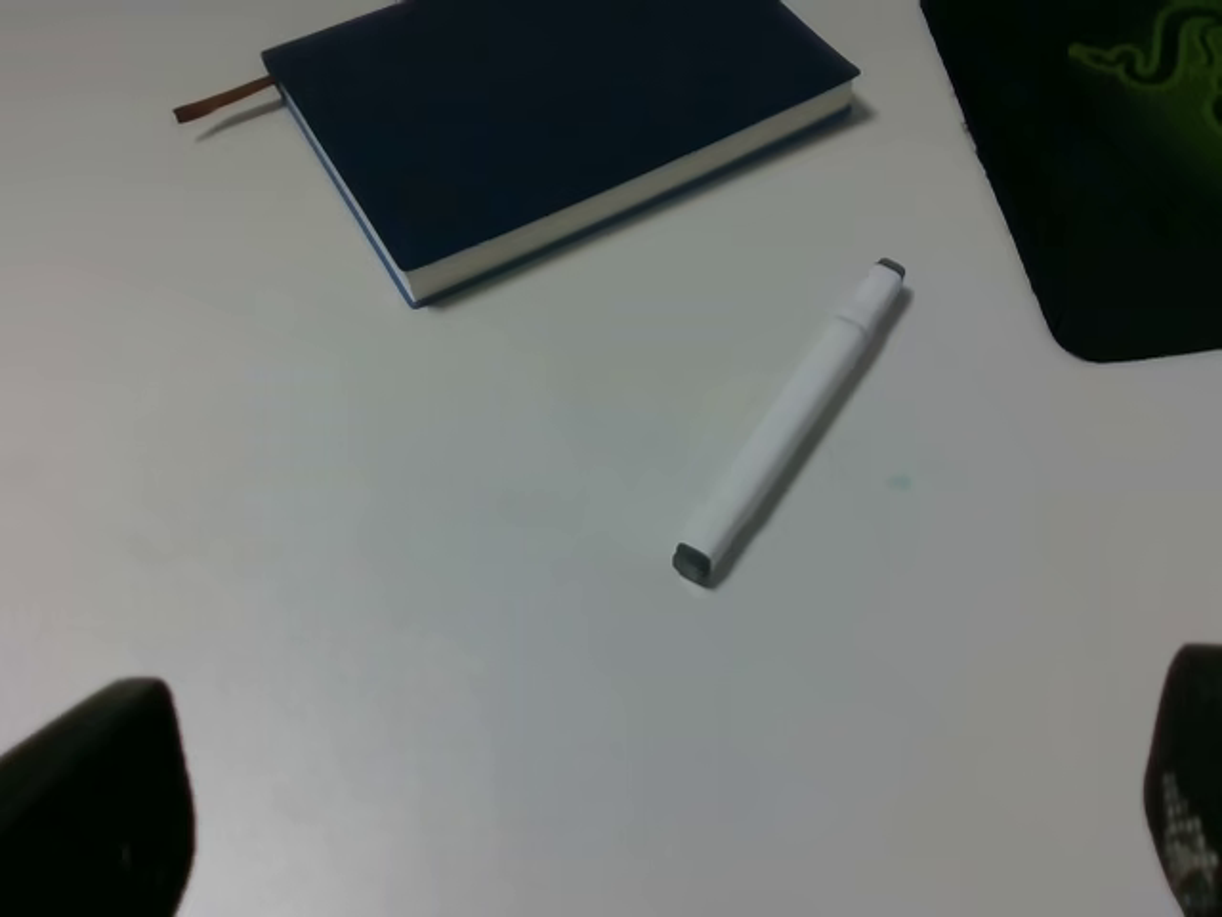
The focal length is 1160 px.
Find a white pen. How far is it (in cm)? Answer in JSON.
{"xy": [715, 530], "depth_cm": 39.4}
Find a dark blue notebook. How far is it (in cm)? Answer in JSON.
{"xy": [482, 132], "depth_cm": 48.7}
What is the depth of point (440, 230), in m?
0.456
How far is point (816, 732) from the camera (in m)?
0.364
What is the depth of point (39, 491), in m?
0.421
